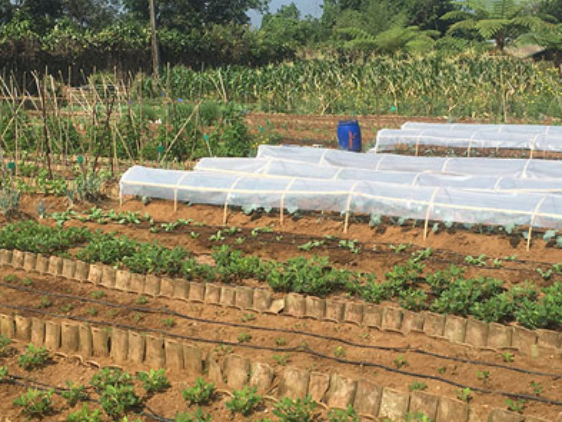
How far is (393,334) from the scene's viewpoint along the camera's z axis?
5.21 metres

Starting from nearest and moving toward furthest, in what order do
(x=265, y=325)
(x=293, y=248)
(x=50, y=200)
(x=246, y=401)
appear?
(x=246, y=401) < (x=265, y=325) < (x=293, y=248) < (x=50, y=200)

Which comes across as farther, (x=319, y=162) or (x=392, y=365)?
(x=319, y=162)

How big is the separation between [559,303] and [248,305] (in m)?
2.23

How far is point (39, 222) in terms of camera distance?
8136mm

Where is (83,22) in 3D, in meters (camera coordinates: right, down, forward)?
(-8.25, -7.92, 32.25)

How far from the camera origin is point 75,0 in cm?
3148

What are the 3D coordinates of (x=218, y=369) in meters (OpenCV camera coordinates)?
(-0.38, 0.97, 4.72)

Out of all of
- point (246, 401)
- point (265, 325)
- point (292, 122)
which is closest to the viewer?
point (246, 401)

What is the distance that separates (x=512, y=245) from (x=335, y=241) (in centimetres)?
164

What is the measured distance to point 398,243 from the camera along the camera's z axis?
7112mm

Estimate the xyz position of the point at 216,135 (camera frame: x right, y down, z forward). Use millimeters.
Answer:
(-1048, -1246, 12588)

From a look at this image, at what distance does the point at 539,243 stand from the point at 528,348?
2196 millimetres

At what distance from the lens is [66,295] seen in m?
6.22

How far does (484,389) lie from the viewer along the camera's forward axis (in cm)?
436

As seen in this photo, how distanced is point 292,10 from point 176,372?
3451 centimetres

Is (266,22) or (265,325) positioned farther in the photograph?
(266,22)

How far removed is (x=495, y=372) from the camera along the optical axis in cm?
460

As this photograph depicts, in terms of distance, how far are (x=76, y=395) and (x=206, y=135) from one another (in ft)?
25.9

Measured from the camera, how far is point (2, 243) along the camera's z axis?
7.35m

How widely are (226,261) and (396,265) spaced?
4.59 feet

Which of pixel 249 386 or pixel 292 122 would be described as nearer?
pixel 249 386

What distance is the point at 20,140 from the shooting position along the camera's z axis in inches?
483
